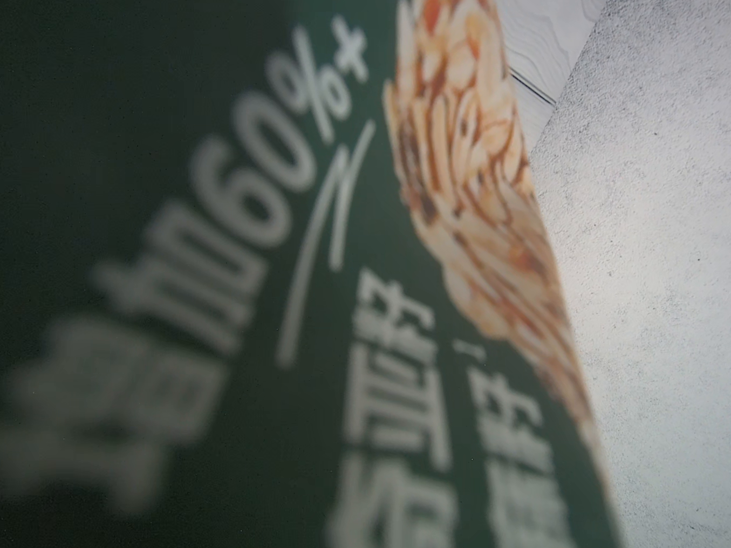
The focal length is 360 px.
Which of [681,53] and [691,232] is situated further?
[691,232]

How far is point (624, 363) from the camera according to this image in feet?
1.54

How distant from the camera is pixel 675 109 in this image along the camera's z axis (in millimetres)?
357

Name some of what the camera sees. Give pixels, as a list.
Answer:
- pouch (182, 280)

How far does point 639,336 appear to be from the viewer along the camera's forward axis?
45.1cm

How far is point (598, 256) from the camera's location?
1.419ft

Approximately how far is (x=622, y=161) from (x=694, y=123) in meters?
0.07

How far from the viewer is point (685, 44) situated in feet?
1.11

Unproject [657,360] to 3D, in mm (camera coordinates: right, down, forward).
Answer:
(411, 113, 455)

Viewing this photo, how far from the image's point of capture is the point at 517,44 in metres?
0.39

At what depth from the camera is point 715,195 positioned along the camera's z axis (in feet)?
1.21

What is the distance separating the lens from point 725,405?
44.9 cm

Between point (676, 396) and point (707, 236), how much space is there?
0.23 meters

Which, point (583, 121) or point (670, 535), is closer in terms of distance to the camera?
point (583, 121)

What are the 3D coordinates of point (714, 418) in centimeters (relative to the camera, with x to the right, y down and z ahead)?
(50.9, 19.6, 45.9)

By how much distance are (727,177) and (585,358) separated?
265 millimetres

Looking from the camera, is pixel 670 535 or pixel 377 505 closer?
pixel 377 505

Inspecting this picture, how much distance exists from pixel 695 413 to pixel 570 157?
403 mm
